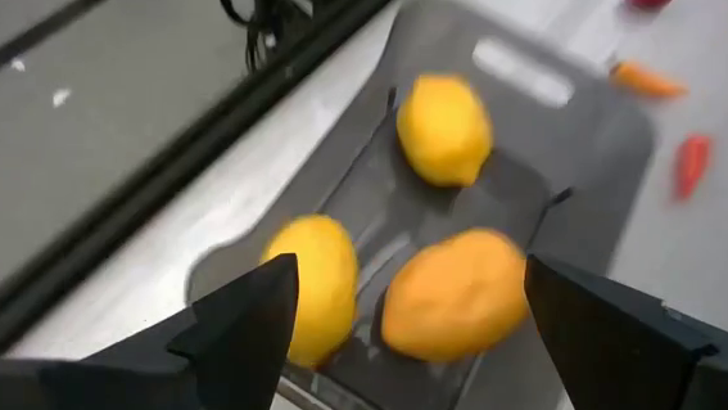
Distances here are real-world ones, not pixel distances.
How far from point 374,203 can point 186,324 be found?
0.187 m

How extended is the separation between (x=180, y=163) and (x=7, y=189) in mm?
1213

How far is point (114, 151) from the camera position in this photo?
1169 mm

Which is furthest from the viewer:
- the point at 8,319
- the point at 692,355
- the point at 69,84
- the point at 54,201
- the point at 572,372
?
the point at 69,84

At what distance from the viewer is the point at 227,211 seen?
9.71 inches

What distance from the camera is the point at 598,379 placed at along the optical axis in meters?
0.078

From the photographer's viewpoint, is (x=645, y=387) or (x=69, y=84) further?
(x=69, y=84)

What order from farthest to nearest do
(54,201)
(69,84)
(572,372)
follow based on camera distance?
(69,84) → (54,201) → (572,372)

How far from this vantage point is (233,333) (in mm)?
70

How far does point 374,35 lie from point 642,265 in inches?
9.21

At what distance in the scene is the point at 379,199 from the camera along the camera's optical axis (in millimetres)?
253

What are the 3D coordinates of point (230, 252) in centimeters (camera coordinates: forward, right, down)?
(16.6, -5.3, 1.9)

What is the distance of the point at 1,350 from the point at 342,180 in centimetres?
19.4

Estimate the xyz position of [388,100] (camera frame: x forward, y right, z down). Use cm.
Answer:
(26.1, 1.5, -6.5)

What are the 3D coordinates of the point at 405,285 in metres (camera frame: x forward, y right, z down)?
(0.191, 0.019, 0.037)

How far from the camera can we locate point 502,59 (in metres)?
0.224

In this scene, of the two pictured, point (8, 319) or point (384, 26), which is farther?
point (384, 26)

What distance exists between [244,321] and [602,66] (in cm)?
33.2

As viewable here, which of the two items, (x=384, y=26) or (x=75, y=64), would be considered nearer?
(x=384, y=26)

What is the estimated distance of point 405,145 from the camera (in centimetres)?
24.2

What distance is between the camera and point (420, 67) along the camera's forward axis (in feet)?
0.807

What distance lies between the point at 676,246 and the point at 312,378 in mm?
238

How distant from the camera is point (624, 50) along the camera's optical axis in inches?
12.35
